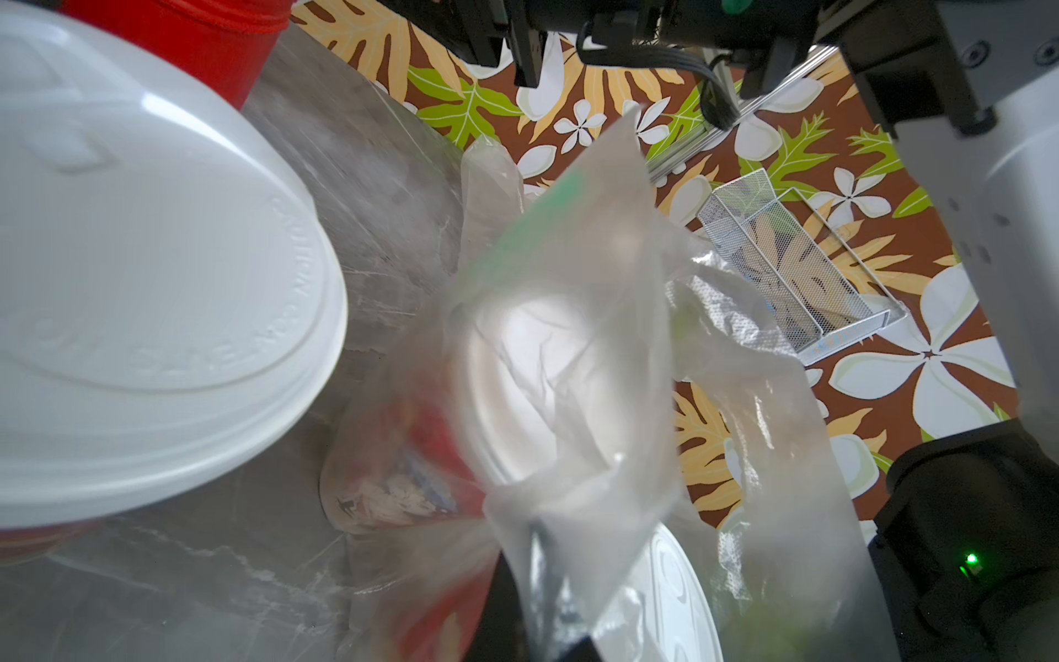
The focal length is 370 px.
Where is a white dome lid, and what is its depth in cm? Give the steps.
Location: (174, 295)
Opposite edges: (173, 67), (173, 494)
Apparent span = 494 − 67 = 427 px
Physical span ≈ 8.2 cm
Distance = focal length × physical span ÷ apparent span = 370 × 8.2 ÷ 427 = 7.1 cm
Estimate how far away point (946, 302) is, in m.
0.508
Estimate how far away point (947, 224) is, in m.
0.134
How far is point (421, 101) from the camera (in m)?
0.561
